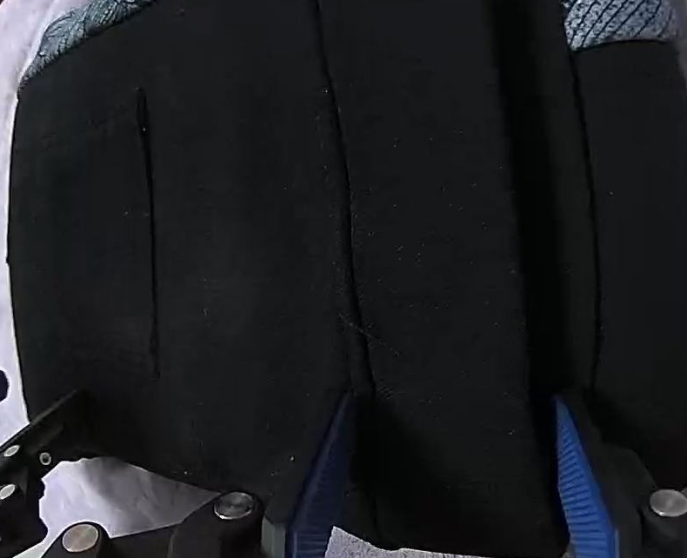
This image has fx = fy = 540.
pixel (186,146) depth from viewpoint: 173 mm
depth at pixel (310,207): 140 mm
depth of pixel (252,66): 151 mm
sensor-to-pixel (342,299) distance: 135 mm
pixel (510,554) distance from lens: 112 mm
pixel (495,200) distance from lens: 113 mm
